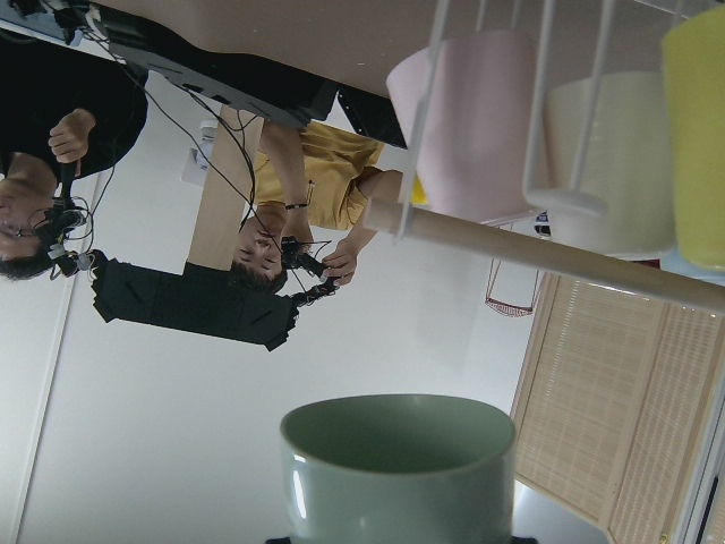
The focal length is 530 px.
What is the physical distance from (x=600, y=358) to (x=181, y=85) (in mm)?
1583

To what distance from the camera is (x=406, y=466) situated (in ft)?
0.572

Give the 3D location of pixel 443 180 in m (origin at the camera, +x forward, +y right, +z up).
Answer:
(0.250, 0.038, 0.045)

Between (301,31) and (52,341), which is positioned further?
(52,341)

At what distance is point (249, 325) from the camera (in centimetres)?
119.5

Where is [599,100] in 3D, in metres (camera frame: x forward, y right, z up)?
(0.243, 0.109, 0.081)

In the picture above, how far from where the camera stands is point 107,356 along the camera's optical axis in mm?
2353

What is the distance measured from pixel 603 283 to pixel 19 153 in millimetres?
1600

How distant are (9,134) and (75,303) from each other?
1.099 m

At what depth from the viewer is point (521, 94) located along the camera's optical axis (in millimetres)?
237

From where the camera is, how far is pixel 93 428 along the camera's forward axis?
2368 mm

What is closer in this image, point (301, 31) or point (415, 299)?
point (301, 31)

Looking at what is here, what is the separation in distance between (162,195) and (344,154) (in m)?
1.073

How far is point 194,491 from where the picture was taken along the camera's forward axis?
248.0cm

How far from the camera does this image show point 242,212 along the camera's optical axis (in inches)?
46.11

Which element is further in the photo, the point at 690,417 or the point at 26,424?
the point at 26,424

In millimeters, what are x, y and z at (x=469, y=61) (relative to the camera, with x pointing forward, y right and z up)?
(234, 47, 95)

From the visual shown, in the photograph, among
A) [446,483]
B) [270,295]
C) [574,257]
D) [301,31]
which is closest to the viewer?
[446,483]

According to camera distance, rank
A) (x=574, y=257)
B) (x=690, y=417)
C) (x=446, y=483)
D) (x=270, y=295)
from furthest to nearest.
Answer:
(x=690, y=417) > (x=270, y=295) > (x=574, y=257) > (x=446, y=483)

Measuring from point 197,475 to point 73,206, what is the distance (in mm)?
1701

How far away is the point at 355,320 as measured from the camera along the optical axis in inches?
101.26

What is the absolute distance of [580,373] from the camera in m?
1.824

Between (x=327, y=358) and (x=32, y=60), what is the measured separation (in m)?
1.696
